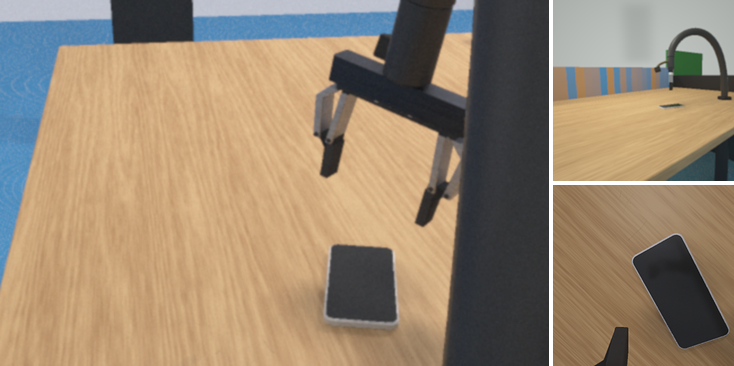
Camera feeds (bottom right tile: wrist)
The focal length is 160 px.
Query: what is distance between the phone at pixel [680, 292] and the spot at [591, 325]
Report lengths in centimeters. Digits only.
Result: 14.4
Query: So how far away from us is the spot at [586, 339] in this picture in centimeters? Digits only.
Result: 25.6
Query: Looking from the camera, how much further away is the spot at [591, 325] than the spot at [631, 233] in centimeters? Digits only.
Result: 4.1
